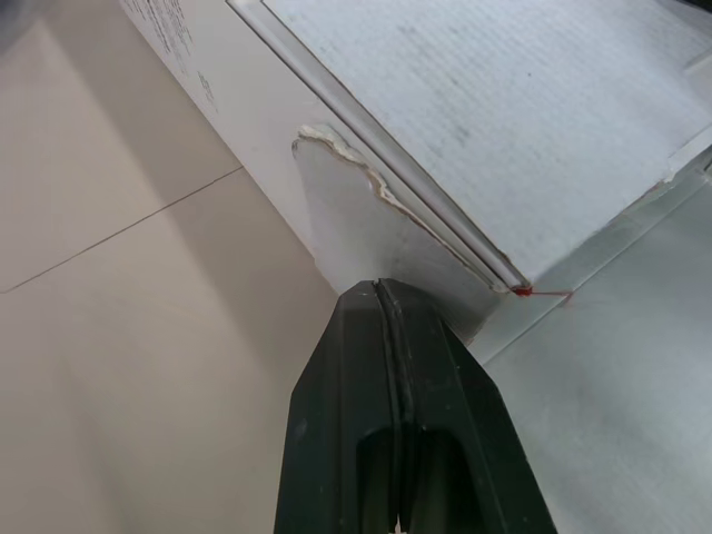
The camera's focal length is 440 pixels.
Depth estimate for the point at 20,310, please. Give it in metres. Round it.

0.15 metres

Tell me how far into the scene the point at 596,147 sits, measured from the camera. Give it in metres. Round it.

0.08 metres

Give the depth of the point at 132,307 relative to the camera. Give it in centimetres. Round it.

15 centimetres

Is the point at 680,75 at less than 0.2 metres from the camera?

yes

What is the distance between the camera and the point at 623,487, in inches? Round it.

5 inches

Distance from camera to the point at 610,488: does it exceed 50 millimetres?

yes

